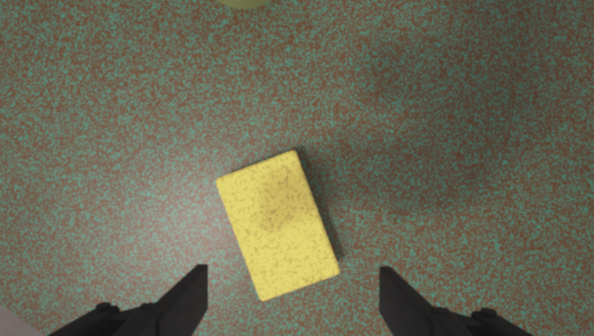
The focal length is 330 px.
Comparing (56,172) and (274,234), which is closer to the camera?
(274,234)

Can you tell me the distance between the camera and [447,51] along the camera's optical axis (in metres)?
0.304

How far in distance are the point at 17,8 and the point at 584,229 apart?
21.81 inches

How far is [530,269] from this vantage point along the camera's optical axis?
0.307 m

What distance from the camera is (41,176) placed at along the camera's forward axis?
30.0 centimetres

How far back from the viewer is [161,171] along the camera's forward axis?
0.990 ft

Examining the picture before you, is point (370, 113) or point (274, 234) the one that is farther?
point (370, 113)

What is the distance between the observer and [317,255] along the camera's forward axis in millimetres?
271

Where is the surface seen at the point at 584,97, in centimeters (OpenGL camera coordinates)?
(25.4, 6.3, -30.6)

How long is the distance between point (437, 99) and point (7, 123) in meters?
0.396

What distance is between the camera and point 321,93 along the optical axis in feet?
0.994

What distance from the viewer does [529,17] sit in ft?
1.000

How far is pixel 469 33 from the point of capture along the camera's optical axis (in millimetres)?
304

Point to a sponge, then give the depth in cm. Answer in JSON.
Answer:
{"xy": [277, 226], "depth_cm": 27.1}

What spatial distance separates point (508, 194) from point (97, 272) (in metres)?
0.386

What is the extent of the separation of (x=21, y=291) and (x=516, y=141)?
47.9 cm

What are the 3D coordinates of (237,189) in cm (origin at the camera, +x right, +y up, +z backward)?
(-5.0, -1.8, -27.0)
